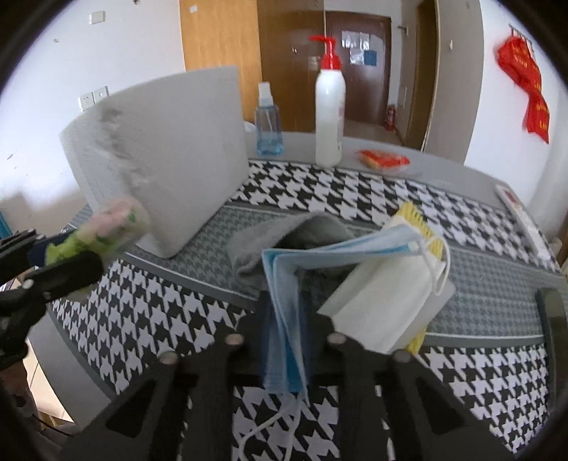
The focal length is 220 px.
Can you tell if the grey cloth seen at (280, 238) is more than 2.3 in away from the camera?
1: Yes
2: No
1
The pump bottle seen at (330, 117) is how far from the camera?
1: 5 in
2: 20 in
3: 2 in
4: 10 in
4
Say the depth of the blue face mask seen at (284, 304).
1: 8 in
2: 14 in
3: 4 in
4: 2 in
3
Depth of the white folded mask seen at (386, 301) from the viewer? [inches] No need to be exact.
5 in
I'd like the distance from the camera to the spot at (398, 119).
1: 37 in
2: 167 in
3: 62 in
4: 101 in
4
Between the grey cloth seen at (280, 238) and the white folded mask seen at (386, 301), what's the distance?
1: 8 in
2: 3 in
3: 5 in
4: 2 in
2
